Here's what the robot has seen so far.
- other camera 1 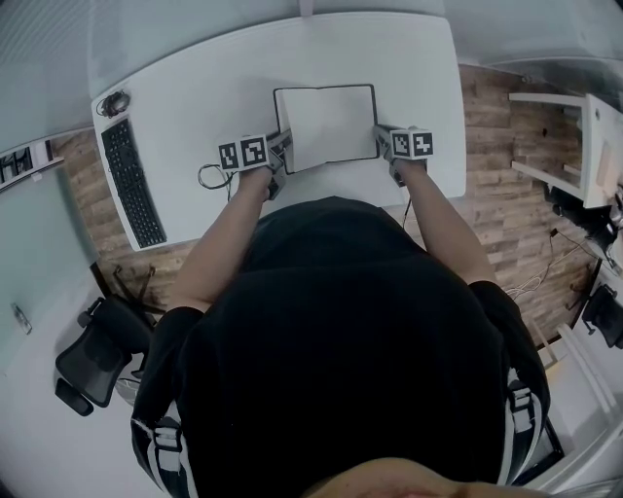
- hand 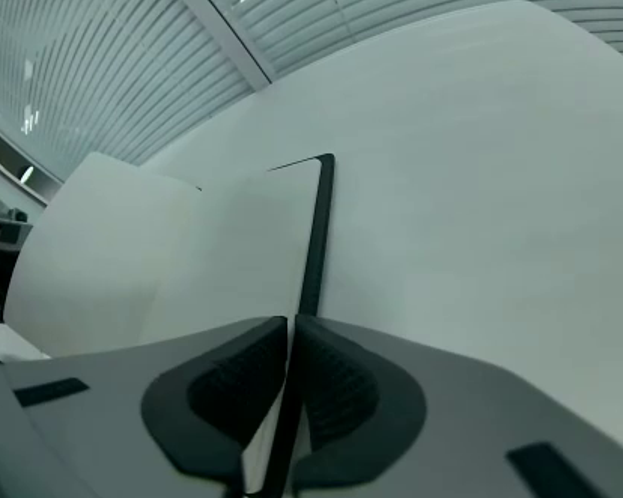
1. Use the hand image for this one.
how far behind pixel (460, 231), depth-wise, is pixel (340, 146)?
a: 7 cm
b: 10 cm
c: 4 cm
a: 7 cm
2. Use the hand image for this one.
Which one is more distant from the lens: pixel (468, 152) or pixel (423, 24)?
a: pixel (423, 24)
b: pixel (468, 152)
a: pixel (423, 24)
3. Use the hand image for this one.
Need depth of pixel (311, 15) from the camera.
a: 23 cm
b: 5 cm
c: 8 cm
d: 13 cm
a: 23 cm
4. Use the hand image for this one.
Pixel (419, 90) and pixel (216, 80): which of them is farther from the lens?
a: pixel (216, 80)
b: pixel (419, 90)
a: pixel (216, 80)
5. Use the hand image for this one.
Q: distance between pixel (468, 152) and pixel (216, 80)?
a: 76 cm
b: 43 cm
b: 43 cm
